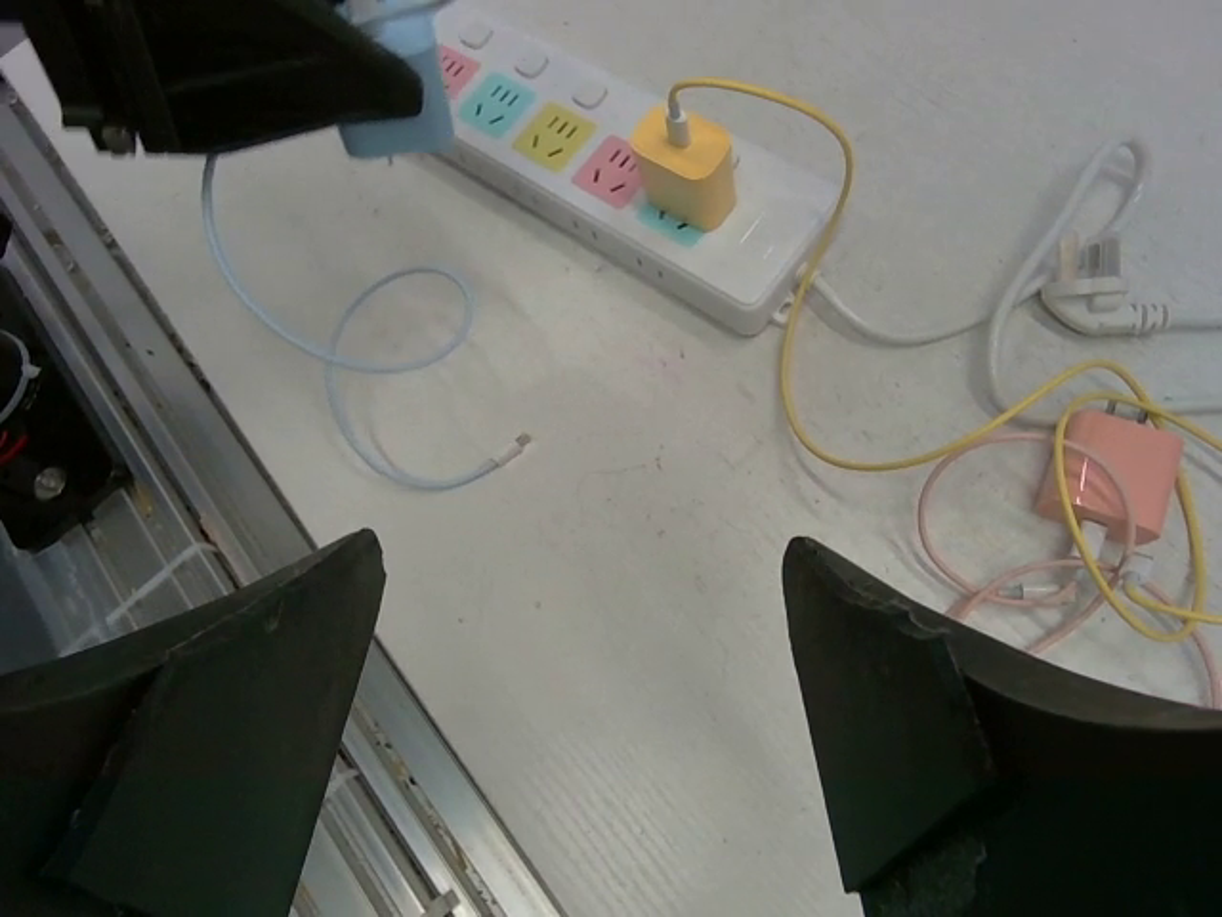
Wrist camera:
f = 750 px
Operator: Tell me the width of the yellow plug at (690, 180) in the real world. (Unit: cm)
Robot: approximately 5.0 centimeters
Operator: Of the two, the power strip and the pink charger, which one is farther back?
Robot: the power strip
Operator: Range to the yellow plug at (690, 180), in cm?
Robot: approximately 31.6 centimeters
